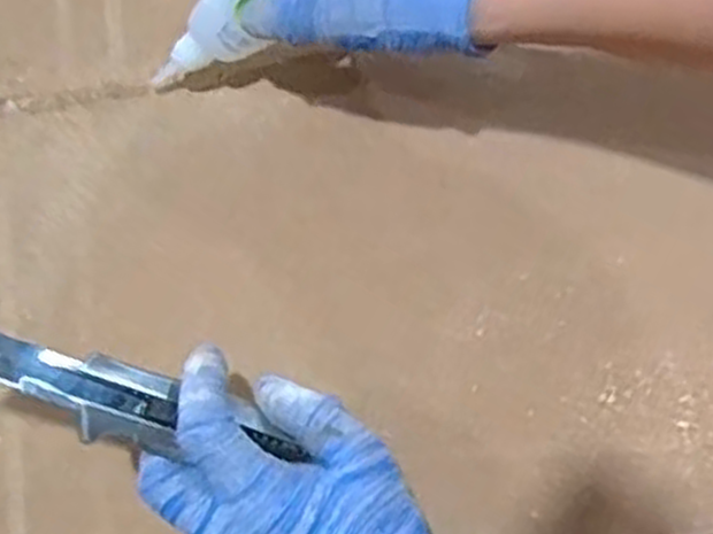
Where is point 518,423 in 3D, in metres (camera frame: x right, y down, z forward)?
(0.076, 0.074, 0.435)

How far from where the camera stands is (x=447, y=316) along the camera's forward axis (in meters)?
0.450

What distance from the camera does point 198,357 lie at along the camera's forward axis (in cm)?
37.7

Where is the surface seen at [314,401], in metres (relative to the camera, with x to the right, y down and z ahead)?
(-0.018, 0.057, 0.391)

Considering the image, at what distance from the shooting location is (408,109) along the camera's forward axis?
1.560ft

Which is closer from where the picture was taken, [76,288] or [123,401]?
[123,401]

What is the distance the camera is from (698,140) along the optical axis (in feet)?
1.557

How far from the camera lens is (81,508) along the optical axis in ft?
1.401

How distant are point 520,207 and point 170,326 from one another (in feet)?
0.607

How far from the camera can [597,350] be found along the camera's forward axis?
0.443m

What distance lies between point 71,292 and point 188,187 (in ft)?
0.253

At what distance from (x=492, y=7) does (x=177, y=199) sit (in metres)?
0.189

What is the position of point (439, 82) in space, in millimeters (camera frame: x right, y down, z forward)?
(44, -98, 478)

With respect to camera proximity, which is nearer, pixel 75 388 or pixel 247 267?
pixel 75 388

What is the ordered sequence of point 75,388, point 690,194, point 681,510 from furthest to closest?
point 690,194
point 681,510
point 75,388

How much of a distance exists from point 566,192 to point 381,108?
0.105 meters

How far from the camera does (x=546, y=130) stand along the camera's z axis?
0.473 metres

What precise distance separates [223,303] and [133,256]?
2.03 inches

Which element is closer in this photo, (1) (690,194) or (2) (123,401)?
(2) (123,401)

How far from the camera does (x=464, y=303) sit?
0.452 m

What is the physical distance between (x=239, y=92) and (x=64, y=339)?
6.01 inches

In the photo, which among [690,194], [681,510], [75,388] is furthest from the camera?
[690,194]

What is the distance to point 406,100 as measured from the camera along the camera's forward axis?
47.6 centimetres
